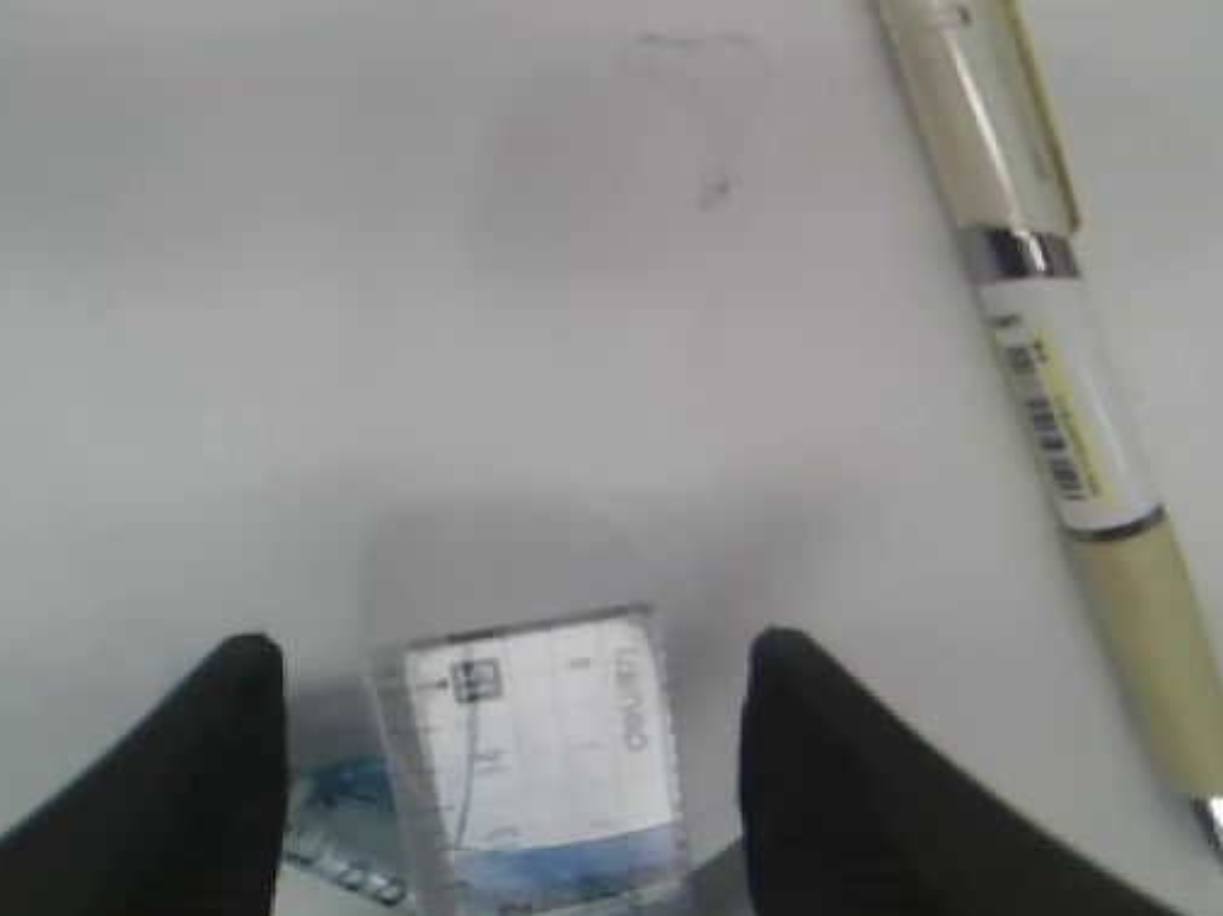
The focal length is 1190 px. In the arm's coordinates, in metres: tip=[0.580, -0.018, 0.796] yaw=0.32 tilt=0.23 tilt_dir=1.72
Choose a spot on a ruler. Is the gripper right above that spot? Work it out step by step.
Ruler: pixel (528, 733)
Going straight down, the gripper lands at: (515, 719)
Offset right in the image ≈ 0.002 m
Offset up in the image ≈ -0.001 m
Image right, in the arm's axes = (cos(yaw), sin(yaw)) = (cos(0.32), sin(0.32)) = (0.949, 0.315)
Image up, in the arm's axes = (-sin(yaw), cos(yaw)) = (-0.315, 0.949)
Move = offset right × image right + offset up × image up = 0.002 × (0.949, 0.315) + (-0.001) × (-0.315, 0.949) = (0.002, 0.000) m
New position = tip + move = (0.580, -0.018) + (0.002, 0.000) = (0.582, -0.018) m
Length of the move = √(0.002² + 0.000²) = 0.002 m
Lined up (within 0.02 m)? 0.002 < 0.02, so yes
